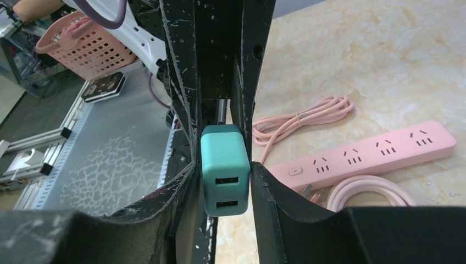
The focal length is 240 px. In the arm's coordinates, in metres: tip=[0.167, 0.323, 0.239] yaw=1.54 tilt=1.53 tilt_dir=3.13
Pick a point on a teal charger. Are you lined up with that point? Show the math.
Teal charger: pixel (223, 154)
Spot straight below the gripper: (226, 166)
Error right in the picture ~ 0.006 m
Error up in the picture ~ -0.005 m (measured in the arm's xy plane; from this camera angle, the point appears above the landing spot)
Picture right, in the arm's axes = (cos(yaw), sin(yaw)) = (cos(1.54), sin(1.54)) = (0.031, 1.000)
Picture up, in the arm's axes = (-sin(yaw), cos(yaw)) = (-1.000, 0.031)
Move = error right * picture right + error up * picture up = 0.006 * (0.031, 1.000) + (-0.005) * (-1.000, 0.031) = (0.005, 0.006) m
New position = tip + move = (0.167, 0.323) + (0.005, 0.006) = (0.172, 0.329) m
Distance to move = sqrt(0.005**2 + 0.006**2) = 0.008 m
Lined up (within 0.02 m)? 0.008 < 0.02, so yes
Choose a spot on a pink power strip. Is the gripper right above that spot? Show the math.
Pink power strip: pixel (421, 143)
Spot straight below the gripper: (226, 166)
Error right in the picture ~ 0.184 m
Error up in the picture ~ 0.093 m
Picture right, in the arm's axes = (cos(yaw), sin(yaw)) = (cos(1.54), sin(1.54)) = (0.031, 1.000)
Picture up, in the arm's axes = (-sin(yaw), cos(yaw)) = (-1.000, 0.031)
Move = error right * picture right + error up * picture up = 0.184 * (0.031, 1.000) + 0.093 * (-1.000, 0.031) = (-0.087, 0.187) m
New position = tip + move = (0.167, 0.323) + (-0.087, 0.187) = (0.080, 0.510) m
Distance to move = sqrt((-0.087)**2 + 0.187**2) = 0.206 m
Lined up (within 0.02 m)? 0.206 >= 0.02, so no
